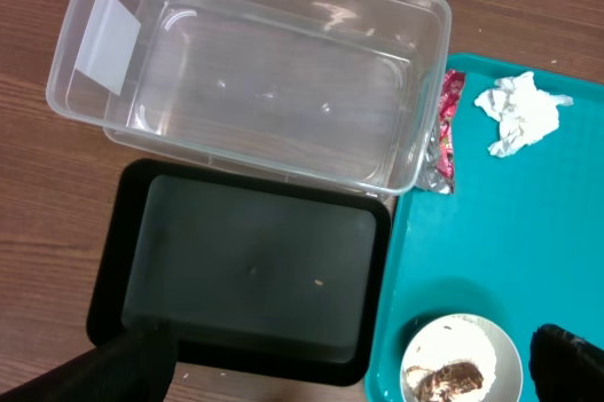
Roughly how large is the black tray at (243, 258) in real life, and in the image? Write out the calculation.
Real size ≈ 27.6 cm
Edge pixels: (104, 249), (377, 297)
Apparent size = sqrt((377 - 104)^2 + (297 - 249)^2) = 277 px
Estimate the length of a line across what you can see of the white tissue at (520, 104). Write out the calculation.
Real size ≈ 7.6 cm
Edge pixels: (507, 78), (538, 140)
Apparent size = sqrt((538 - 507)^2 + (140 - 78)^2) = 69 px
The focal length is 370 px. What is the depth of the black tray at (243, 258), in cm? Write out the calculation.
Distance from the camera = focal length * real size / apparent size = 370 * 27.6 / 277 = 36.9 cm
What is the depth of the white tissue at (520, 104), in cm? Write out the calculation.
Distance from the camera = focal length * real size / apparent size = 370 * 7.6 / 69 = 40.8 cm
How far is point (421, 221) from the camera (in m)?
0.414
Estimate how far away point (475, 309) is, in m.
0.410
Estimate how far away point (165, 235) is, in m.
0.394
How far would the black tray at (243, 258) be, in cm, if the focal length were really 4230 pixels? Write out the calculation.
Distance from the camera = focal length * real size / apparent size = 4230 * 27.6 / 277 = 421.5 cm
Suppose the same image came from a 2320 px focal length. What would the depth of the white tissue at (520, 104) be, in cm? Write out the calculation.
Distance from the camera = focal length * real size / apparent size = 2320 * 7.6 / 69 = 255.5 cm
